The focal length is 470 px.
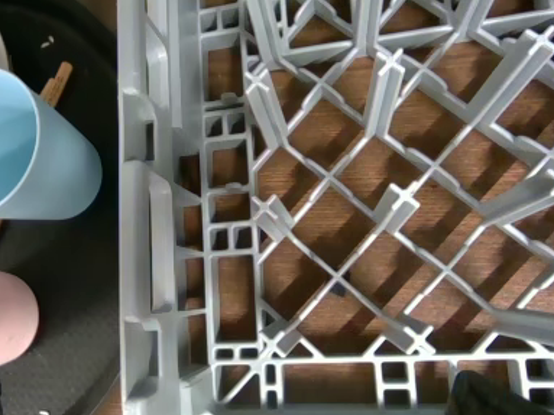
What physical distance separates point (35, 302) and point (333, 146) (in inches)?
8.38

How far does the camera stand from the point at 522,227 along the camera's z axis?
0.868 feet

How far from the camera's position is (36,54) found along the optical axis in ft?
1.045

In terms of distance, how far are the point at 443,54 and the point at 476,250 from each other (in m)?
0.108

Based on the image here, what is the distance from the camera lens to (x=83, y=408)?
269 millimetres

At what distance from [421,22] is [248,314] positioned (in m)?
0.195

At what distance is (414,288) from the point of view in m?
0.265

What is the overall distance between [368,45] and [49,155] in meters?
0.182

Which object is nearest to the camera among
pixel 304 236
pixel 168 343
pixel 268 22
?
pixel 168 343

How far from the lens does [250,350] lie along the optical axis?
0.841 feet

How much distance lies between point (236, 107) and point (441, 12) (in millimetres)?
124

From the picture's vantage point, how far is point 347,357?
0.807 feet

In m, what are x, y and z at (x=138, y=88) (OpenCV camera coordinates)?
(-0.060, -0.051, 0.197)

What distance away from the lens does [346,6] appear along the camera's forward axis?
11.27 inches

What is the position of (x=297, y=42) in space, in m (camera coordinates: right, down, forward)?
(0.011, -0.099, 0.288)

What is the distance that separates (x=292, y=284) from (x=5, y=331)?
6.52 inches

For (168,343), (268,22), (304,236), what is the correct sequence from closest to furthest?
1. (168,343)
2. (268,22)
3. (304,236)

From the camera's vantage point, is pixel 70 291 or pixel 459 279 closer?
pixel 459 279

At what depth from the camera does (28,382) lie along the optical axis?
282mm

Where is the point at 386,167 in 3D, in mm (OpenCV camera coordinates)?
(61, -23, 277)

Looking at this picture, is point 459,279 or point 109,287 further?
point 109,287

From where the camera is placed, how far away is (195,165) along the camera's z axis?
0.278 m

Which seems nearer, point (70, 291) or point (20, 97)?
point (20, 97)
